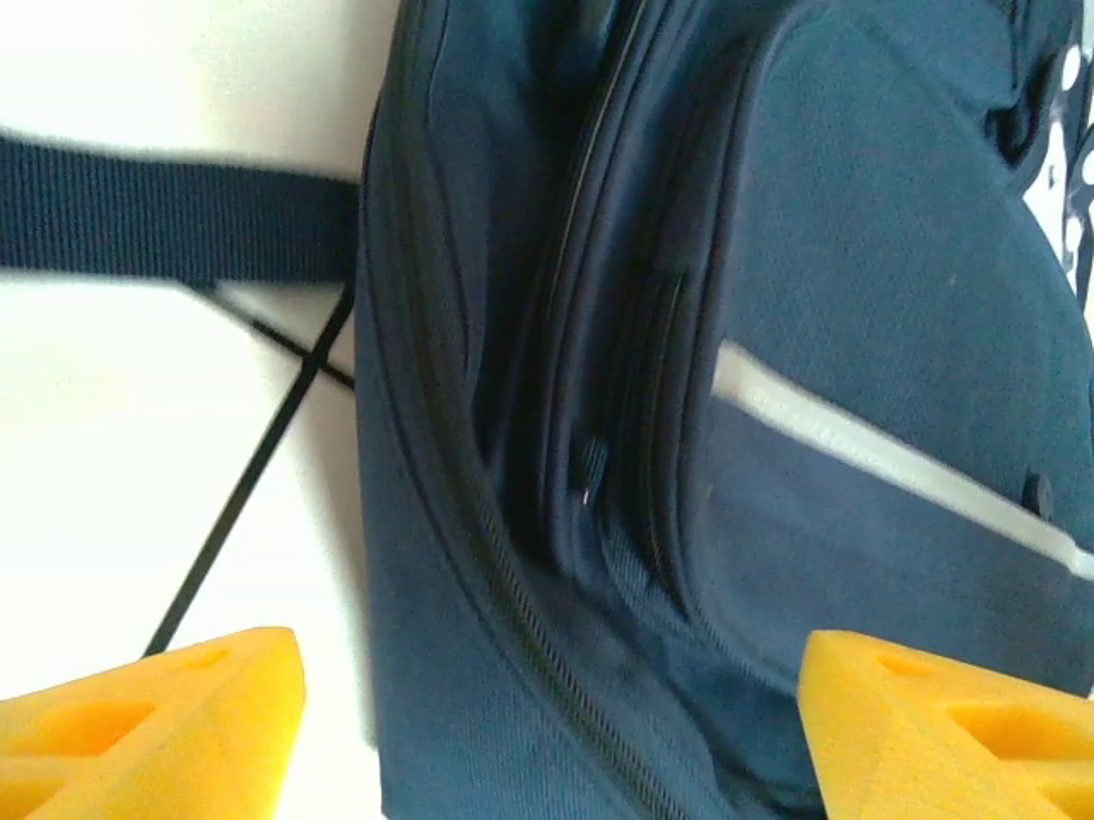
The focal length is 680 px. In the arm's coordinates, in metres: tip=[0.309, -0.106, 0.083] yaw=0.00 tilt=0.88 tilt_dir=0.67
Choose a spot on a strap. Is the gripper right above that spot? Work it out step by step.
Strap: at (86, 212)
Spot straight below the gripper: (420, 613)
Error right in the picture ≈ -0.045 m
Error up in the picture ≈ 0.071 m
Picture right, in the arm's axes = (cos(yaw), sin(yaw)) = (cos(0.00), sin(0.00)) = (1.000, 0.000)
Picture up, in the arm's axes = (-sin(yaw), cos(yaw)) = (0.000, 1.000)
Move = error right × picture right + error up × picture up = -0.045 × (1.000, 0.000) + 0.071 × (0.000, 1.000) = (-0.045, 0.071) m
Target = tip + move = (0.309, -0.106) + (-0.045, 0.071) = (0.264, -0.035) m
Length of the move = √((-0.045)² + 0.071²) = 0.084 m
Lined up (within 0.02 m)? 0.084 ≥ 0.02, so no
